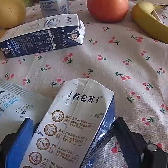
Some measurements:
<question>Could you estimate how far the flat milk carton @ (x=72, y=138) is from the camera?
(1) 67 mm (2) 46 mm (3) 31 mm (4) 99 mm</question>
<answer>(4) 99 mm</answer>
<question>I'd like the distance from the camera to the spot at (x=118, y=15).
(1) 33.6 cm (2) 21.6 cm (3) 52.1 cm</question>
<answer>(2) 21.6 cm</answer>
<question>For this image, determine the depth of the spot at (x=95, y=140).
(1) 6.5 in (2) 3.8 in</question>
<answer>(2) 3.8 in</answer>
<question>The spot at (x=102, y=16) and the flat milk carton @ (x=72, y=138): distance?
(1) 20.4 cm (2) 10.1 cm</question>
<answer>(1) 20.4 cm</answer>
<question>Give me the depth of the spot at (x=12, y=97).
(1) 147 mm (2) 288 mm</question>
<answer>(1) 147 mm</answer>
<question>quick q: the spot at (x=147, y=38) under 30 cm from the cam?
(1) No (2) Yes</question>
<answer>(2) Yes</answer>
